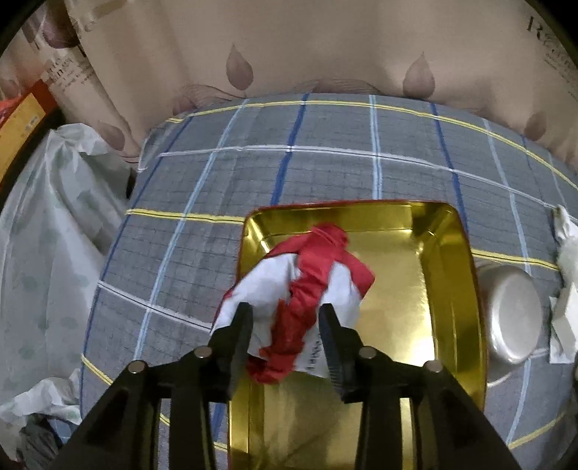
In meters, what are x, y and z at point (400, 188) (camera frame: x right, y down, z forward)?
(0.119, -0.051, 0.220)

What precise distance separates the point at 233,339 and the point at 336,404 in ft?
0.398

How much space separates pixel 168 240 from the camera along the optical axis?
0.766ft

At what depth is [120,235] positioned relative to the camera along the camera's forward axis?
0.821ft

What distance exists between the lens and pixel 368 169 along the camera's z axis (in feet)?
0.776

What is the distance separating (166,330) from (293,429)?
0.487ft

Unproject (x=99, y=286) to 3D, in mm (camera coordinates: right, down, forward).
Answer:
(-250, 64, 218)

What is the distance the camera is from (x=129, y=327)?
0.189m

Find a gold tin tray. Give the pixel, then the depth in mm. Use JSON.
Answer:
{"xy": [430, 288], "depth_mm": 169}

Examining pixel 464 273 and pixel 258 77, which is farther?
pixel 258 77

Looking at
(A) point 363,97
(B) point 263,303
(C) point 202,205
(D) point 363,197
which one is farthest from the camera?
(A) point 363,97

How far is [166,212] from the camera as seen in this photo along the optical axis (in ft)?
0.832

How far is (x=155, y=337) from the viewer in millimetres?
182

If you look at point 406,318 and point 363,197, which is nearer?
point 406,318

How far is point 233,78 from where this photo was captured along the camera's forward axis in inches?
12.55

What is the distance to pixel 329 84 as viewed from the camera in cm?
30.4

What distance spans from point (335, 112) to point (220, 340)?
0.318 m

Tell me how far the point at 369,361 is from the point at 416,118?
0.336 meters
